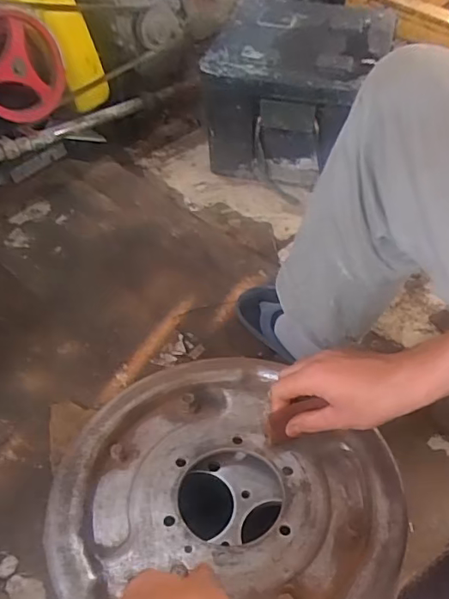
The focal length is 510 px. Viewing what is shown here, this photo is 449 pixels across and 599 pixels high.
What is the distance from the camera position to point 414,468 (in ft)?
2.280

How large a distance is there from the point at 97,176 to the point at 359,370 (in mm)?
949

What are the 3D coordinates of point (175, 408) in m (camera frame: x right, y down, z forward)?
(-0.047, 0.111, 0.503)

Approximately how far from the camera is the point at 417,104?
0.430 m

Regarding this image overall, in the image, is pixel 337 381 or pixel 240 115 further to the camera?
pixel 240 115

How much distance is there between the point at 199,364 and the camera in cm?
52.9

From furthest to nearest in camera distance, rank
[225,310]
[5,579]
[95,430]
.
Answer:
[225,310], [5,579], [95,430]

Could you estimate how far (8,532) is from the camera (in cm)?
68.3

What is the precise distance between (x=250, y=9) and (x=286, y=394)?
43.20 inches

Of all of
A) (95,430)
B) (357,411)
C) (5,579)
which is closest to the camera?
(357,411)

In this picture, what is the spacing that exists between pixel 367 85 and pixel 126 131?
951 mm

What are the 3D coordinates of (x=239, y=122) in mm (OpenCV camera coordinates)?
(40, -356, 1160)

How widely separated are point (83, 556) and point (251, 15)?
1.203 metres

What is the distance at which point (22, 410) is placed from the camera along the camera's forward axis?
0.819 m

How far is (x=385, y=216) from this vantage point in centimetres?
49.3

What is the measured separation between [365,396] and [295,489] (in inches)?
4.35

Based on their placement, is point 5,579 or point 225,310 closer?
point 5,579

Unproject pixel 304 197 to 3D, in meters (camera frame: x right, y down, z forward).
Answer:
(0.186, -0.218, 1.204)

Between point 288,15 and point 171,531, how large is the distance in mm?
1191

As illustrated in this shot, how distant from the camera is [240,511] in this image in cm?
44.0

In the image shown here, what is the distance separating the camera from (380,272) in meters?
0.561

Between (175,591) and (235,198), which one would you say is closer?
(175,591)

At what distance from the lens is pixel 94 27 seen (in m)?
1.160
